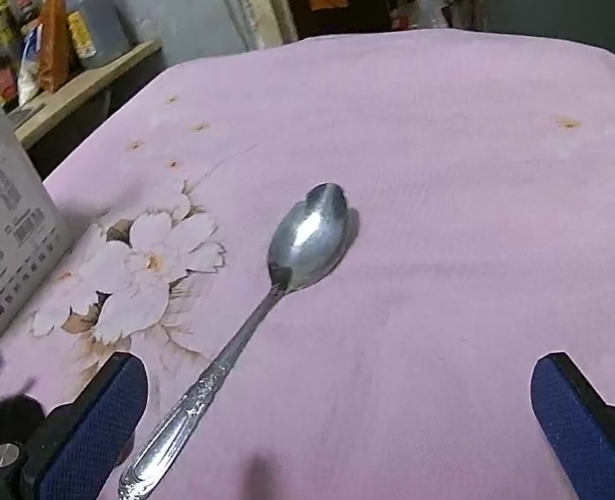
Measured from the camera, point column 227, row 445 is 15.5 centimetres away.
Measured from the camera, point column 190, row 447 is 15.8 centimetres away.
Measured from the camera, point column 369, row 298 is 18.8 centimetres away.
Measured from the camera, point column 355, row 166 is 26.1 centimetres away.
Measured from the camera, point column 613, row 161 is 20.4 centimetres away.
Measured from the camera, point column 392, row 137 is 27.4 centimetres away.
